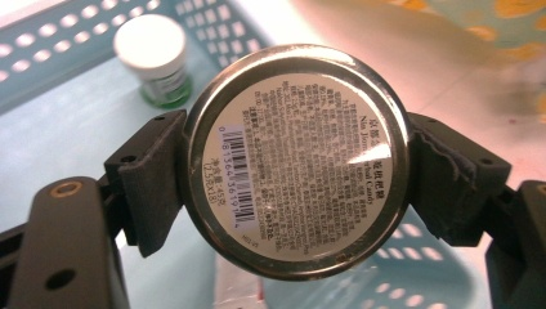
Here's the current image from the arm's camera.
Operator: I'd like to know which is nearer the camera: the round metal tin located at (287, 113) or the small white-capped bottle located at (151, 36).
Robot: It's the round metal tin.
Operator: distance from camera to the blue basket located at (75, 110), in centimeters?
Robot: About 20.8cm.
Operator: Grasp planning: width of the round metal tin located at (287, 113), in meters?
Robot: 0.070m, roughly.
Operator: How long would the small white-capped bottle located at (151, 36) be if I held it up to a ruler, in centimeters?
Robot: Around 6.3cm long.
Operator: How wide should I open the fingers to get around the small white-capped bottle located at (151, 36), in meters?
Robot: About 0.034m across.
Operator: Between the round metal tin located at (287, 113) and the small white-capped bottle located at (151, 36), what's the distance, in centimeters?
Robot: It comes to 13.3cm.
